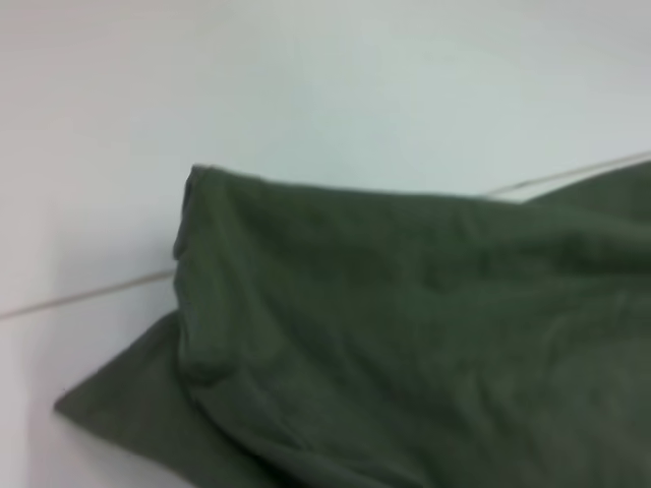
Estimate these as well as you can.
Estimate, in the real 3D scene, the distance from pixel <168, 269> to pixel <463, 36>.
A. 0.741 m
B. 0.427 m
B. 0.427 m
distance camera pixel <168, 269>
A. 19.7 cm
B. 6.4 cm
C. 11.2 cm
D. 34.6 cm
D. 34.6 cm
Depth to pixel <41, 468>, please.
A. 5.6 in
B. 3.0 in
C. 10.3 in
C. 10.3 in
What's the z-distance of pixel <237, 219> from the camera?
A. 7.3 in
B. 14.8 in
B. 14.8 in
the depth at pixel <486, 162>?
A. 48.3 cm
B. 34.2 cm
A. 48.3 cm
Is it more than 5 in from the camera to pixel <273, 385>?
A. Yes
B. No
A. Yes
